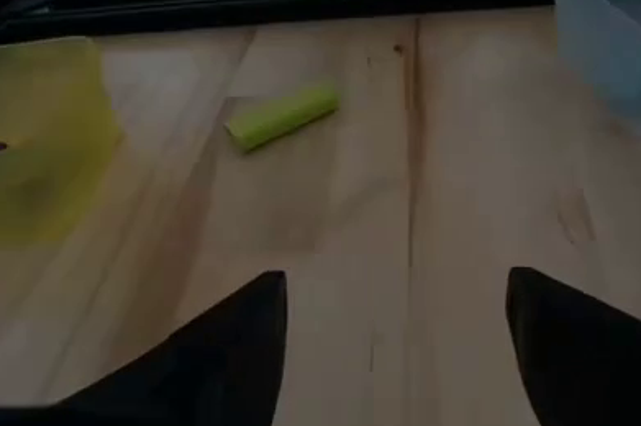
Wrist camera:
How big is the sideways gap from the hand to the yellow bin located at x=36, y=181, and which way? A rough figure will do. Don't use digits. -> left: eighteen centimetres
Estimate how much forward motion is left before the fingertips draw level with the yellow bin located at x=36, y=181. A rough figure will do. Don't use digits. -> seventeen centimetres
